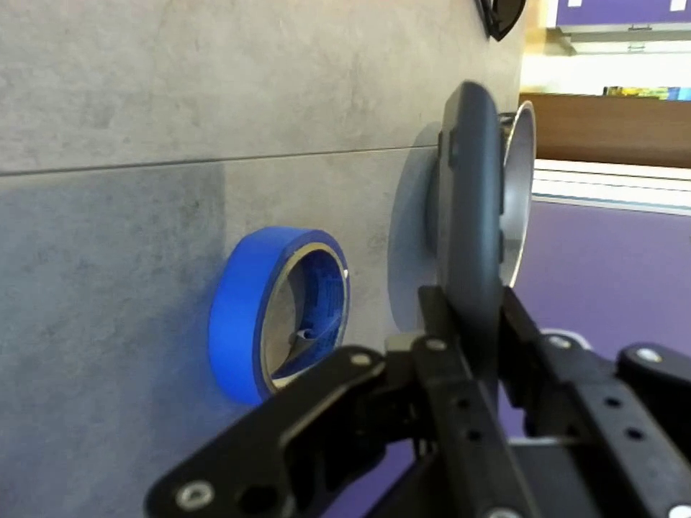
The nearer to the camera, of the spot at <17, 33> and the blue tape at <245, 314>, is the spot at <17, 33>.
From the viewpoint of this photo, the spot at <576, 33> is 443.2 centimetres away.
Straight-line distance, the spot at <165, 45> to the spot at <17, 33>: 5.4 centimetres.
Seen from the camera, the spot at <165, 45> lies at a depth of 19.5 centimetres.
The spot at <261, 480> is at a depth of 8.7 centimetres.
